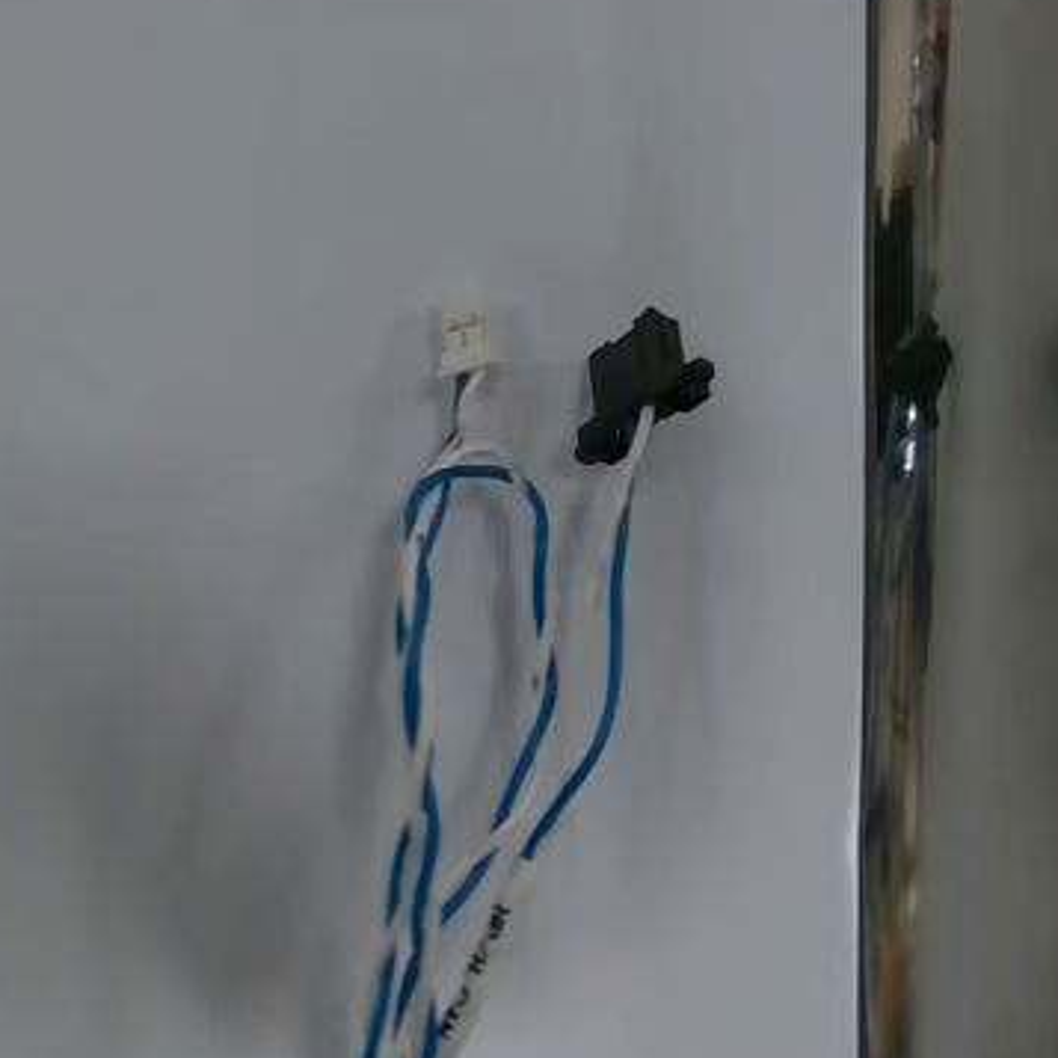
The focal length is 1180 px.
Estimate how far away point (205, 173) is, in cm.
10.3
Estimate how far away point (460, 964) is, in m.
0.12
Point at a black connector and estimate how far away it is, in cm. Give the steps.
Pixel: (650, 366)
Edges: (579, 433), (683, 349)
Size in pixels = sqrt((683 - 579)**2 + (433 - 349)**2) = 134 px
Real size ~ 1.2 cm
Distance = focal length * real size / size in pixels = 1180 * 1.2 / 134 = 10.6 cm
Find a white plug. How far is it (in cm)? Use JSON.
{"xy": [466, 333], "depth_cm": 10.7}
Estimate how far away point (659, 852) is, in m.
0.12
